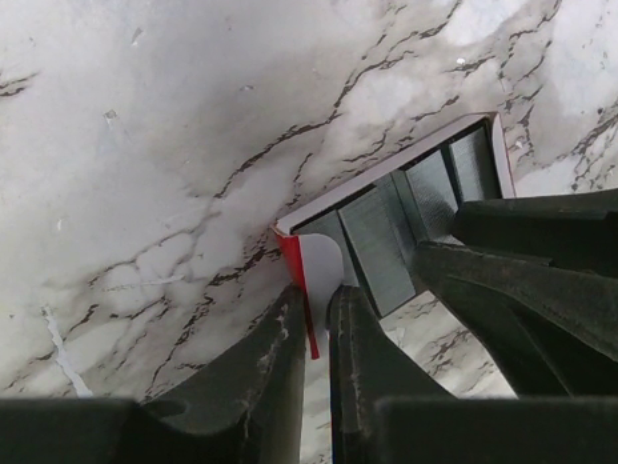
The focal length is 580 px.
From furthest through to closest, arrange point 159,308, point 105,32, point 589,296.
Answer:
1. point 159,308
2. point 105,32
3. point 589,296

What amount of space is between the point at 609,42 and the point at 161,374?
0.169 m

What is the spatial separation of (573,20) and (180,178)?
0.422ft

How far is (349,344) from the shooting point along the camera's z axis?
101 millimetres

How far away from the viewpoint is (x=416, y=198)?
15.3 centimetres

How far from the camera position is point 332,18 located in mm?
139

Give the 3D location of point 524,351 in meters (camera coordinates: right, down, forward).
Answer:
(0.050, 0.028, 0.132)

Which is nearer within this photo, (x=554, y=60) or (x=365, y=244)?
(x=365, y=244)

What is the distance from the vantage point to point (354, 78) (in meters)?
0.146

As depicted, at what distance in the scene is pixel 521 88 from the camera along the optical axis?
0.170 meters

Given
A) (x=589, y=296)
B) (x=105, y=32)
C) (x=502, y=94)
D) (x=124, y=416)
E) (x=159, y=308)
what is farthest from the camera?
(x=502, y=94)

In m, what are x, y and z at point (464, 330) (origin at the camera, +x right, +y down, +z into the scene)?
(0.051, 0.032, 0.187)

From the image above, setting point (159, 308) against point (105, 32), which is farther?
point (159, 308)

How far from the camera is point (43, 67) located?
4.63 inches

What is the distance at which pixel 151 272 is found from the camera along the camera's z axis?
138 mm

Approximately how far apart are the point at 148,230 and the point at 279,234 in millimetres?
30

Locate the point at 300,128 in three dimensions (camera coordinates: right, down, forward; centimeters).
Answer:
(-0.2, -2.6, 14.4)

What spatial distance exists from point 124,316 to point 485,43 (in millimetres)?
120

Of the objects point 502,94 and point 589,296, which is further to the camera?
point 502,94

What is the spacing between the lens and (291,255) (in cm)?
14.1

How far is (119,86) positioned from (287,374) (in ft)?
0.236

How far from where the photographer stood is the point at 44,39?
0.116 meters

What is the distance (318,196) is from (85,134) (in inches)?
2.26
